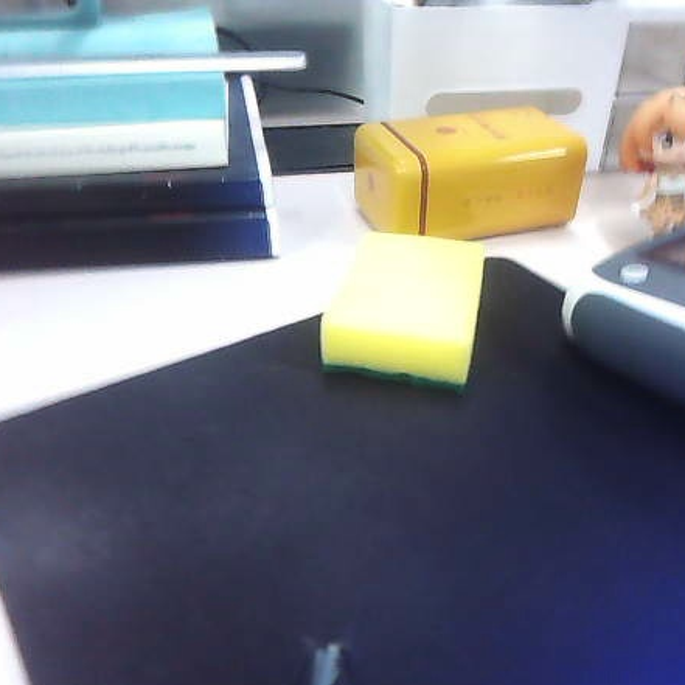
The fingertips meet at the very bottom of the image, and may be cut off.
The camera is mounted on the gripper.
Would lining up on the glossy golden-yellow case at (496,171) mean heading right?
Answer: yep
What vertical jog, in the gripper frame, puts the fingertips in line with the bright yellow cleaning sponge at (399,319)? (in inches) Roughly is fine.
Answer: Move the gripper 2 in down.
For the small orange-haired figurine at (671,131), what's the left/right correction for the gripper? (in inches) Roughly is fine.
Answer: Something like 7 in to the right.
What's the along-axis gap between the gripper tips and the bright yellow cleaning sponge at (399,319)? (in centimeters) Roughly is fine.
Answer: Roughly 24 cm ahead of the tips.
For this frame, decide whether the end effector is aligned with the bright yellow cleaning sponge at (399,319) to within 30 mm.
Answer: nope
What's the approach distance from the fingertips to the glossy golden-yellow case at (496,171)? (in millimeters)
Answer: Approx. 386 mm.
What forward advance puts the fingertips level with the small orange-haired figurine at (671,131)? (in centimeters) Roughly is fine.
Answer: 37 cm ahead.
